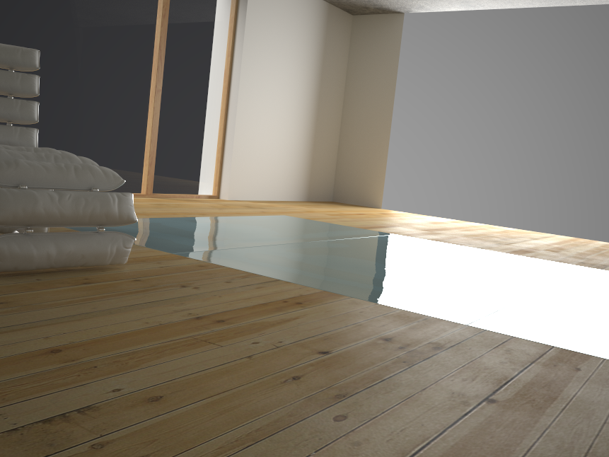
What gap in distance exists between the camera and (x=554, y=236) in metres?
6.51

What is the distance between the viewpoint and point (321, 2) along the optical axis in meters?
7.47

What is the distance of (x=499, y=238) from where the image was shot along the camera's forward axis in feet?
18.5

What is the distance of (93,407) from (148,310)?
0.74m

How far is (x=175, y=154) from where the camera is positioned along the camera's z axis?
6091 mm

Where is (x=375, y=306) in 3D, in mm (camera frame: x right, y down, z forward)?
(259, 286, 2308)

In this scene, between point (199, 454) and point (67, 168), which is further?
point (67, 168)

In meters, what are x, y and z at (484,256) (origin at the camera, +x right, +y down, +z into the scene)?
(1.20, 0.18, 4.17)

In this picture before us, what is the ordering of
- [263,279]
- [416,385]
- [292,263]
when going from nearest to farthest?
[416,385]
[263,279]
[292,263]

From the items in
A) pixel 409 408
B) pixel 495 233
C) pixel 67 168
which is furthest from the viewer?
pixel 495 233

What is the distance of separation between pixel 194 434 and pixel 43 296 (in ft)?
3.40

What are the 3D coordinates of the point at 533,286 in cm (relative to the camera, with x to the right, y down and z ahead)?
(115, 29, 316)

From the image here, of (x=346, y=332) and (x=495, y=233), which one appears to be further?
(x=495, y=233)

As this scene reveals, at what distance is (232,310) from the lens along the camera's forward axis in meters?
2.03

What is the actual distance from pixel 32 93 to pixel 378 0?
4.82 metres

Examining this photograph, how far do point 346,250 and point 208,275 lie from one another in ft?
4.46

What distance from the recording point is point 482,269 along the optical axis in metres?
3.54

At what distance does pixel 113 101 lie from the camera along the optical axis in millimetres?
5400

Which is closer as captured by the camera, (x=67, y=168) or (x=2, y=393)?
(x=2, y=393)

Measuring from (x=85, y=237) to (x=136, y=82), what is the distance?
3.56 metres

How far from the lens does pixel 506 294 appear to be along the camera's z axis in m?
2.84

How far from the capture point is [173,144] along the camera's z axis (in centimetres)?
605

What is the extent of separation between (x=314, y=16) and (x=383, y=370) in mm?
6476
